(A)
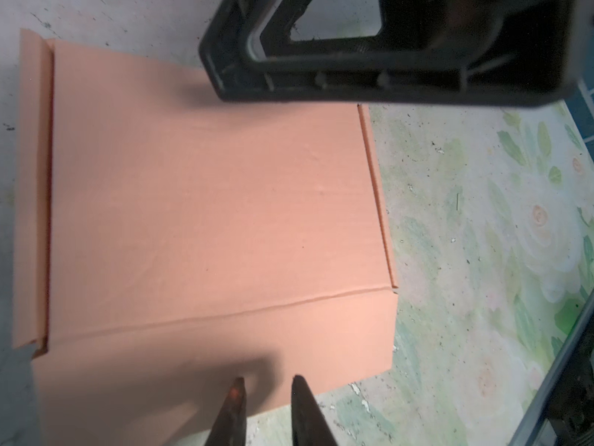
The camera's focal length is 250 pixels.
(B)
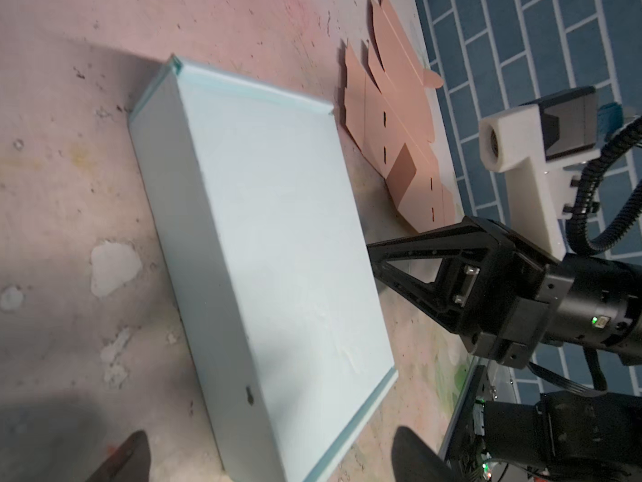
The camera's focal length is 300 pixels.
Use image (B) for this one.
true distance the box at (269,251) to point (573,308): 202mm
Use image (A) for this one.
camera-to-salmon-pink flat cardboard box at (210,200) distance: 99mm
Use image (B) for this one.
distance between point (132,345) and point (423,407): 295mm
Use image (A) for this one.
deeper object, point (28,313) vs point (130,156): Point (130,156)
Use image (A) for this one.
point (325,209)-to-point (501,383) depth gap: 100mm
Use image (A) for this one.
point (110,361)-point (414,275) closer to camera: Point (110,361)
